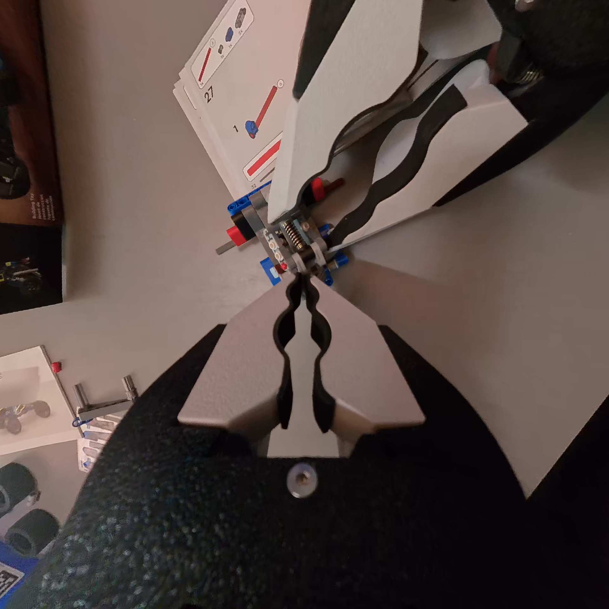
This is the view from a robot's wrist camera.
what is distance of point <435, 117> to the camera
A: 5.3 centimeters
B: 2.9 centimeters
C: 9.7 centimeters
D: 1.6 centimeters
C
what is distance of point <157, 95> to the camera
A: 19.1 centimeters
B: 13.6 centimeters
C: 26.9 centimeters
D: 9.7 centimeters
A
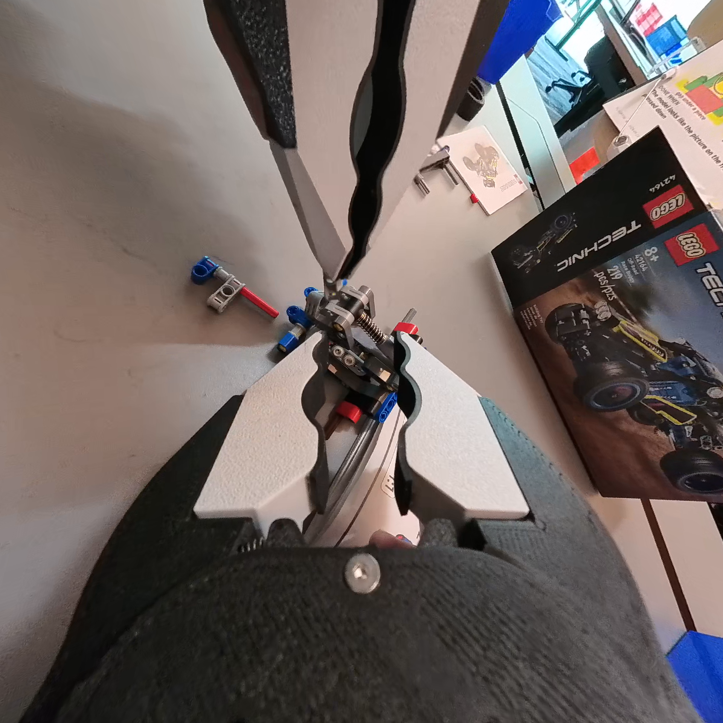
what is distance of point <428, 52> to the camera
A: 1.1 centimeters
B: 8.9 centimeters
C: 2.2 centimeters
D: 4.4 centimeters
B
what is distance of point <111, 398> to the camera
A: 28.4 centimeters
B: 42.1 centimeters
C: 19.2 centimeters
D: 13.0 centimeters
D
